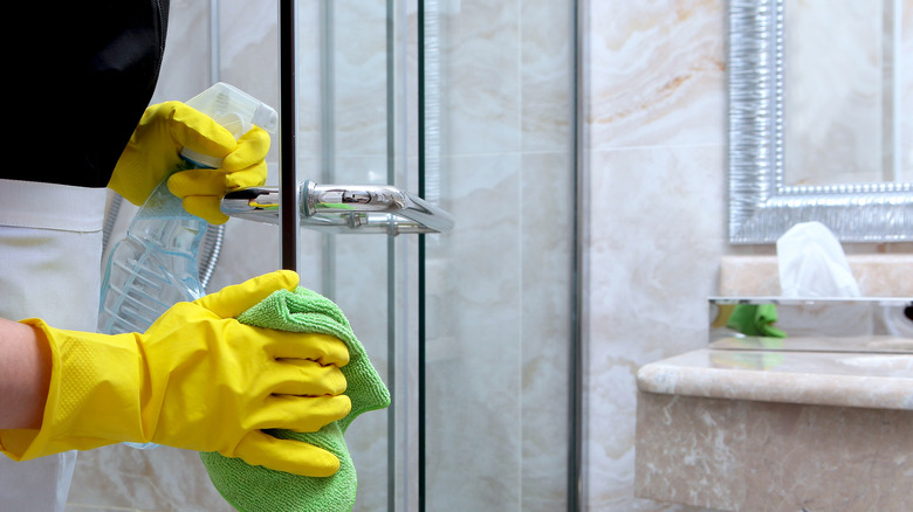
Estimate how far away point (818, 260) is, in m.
1.177
